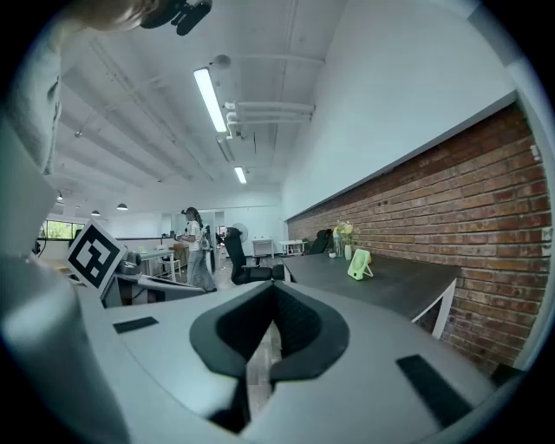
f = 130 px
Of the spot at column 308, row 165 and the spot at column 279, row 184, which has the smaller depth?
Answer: the spot at column 308, row 165
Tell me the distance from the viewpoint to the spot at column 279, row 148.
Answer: 10.6 ft
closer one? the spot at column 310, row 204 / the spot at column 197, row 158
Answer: the spot at column 310, row 204
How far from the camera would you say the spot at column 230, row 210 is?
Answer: 17.3 ft
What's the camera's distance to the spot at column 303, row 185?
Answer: 8.4 ft
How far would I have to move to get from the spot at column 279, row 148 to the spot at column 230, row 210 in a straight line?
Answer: 10.6 ft
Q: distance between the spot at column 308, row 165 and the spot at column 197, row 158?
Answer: 11.4 ft
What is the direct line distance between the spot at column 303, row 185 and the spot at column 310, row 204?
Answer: 1.7 ft
